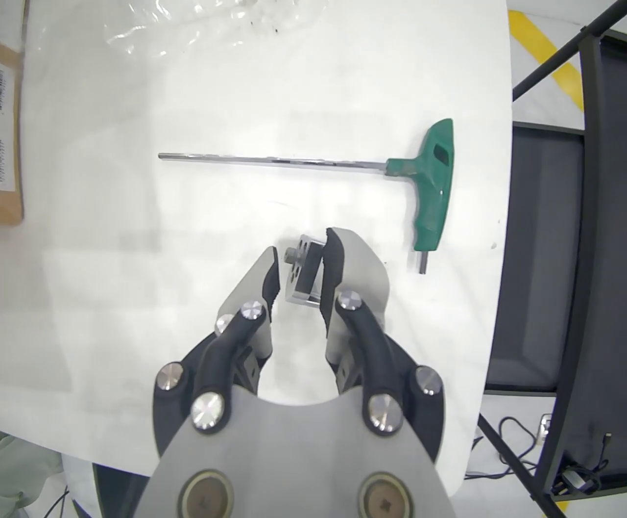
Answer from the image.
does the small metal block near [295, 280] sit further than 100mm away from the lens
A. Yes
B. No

A

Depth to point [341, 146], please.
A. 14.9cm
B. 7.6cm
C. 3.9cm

A

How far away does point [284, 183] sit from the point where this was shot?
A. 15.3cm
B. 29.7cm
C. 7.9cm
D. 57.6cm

A

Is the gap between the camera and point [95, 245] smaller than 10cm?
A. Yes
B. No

B

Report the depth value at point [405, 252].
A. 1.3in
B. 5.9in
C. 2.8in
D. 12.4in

B

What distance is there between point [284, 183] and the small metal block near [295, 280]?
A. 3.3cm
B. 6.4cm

B

